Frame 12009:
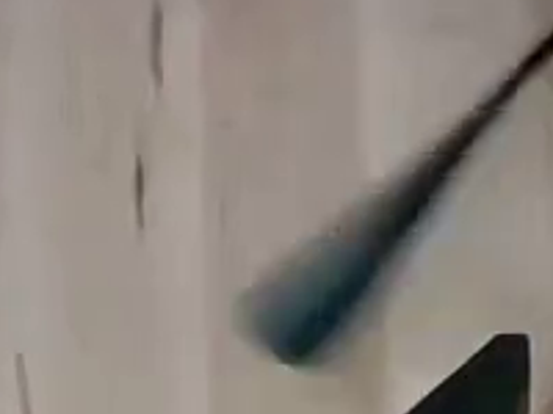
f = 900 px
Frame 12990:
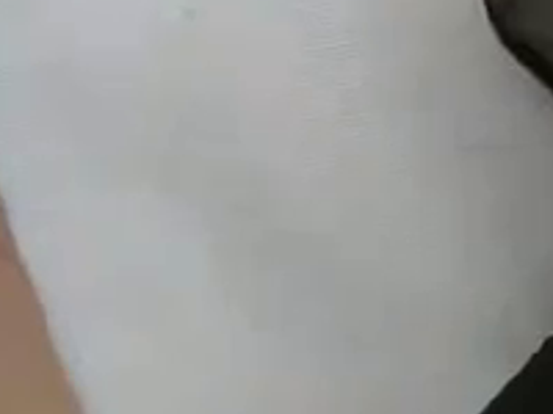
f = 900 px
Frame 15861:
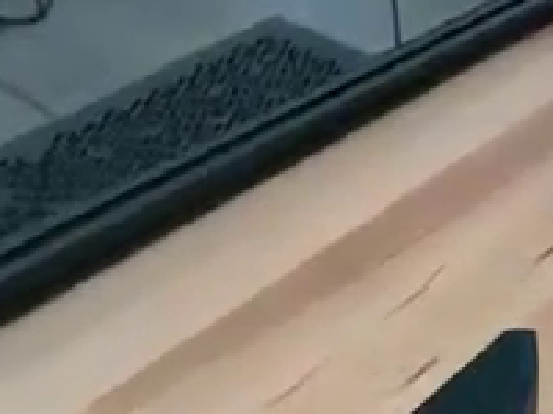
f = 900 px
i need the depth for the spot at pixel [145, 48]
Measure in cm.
217.2 cm
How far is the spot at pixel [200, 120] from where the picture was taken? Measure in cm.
87.0 cm
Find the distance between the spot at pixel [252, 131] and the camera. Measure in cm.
43.1 cm
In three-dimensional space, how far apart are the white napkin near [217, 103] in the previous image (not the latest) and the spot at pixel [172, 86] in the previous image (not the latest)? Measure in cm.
0.7 cm
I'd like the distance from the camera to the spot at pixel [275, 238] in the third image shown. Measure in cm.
39.8 cm
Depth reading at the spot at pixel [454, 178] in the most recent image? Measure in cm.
42.6 cm
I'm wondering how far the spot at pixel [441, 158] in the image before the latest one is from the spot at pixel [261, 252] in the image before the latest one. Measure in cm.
3.1 cm
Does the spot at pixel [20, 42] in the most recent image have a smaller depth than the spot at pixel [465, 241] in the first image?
no
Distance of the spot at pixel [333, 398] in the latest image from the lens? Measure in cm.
32.8 cm
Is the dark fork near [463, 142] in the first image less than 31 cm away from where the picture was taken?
yes
